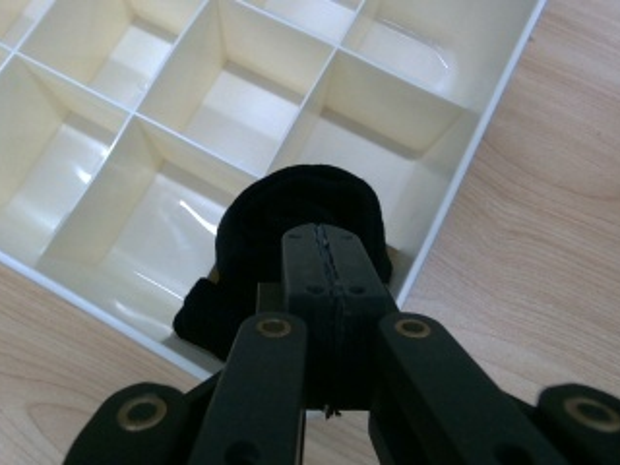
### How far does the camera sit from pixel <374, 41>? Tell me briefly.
Close to 0.222 meters.

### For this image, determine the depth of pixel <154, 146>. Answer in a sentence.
The camera is 0.184 meters from pixel <154, 146>.

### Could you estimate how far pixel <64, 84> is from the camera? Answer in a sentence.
I'd say 0.167 meters.

